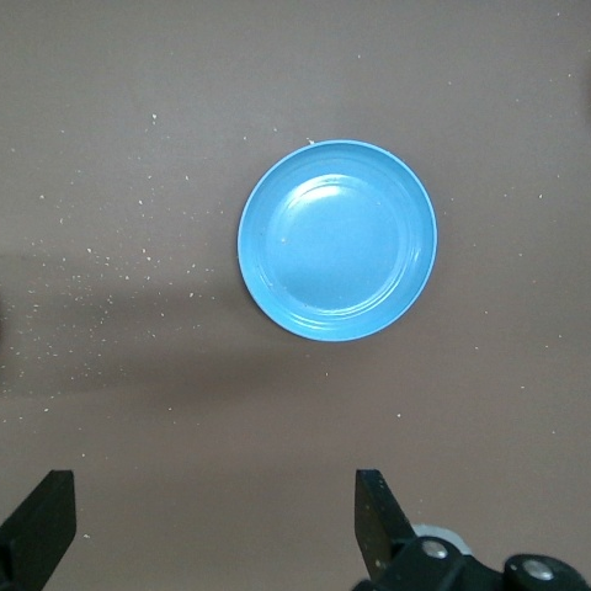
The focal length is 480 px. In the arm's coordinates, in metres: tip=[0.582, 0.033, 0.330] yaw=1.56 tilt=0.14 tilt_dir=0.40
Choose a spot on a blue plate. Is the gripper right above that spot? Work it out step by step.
Blue plate: at (336, 240)
Going straight down, the gripper lands at: (218, 289)
Offset right in the image ≈ 0.122 m
Offset up in the image ≈ 0.048 m
Image right, in the arm's axes = (cos(yaw), sin(yaw)) = (cos(1.56), sin(1.56)) = (0.011, 1.000)
Image up, in the arm's axes = (-sin(yaw), cos(yaw)) = (-1.000, 0.011)
Move = offset right × image right + offset up × image up = 0.122 × (0.011, 1.000) + 0.048 × (-1.000, 0.011) = (-0.047, 0.123) m
Goal = tip + move = (0.582, 0.033) + (-0.047, 0.123) = (0.535, 0.156) m
Distance to move = √((-0.047)² + 0.123²) = 0.132 m
Lined up (within 0.02 m)? 0.132 ≥ 0.02, so no
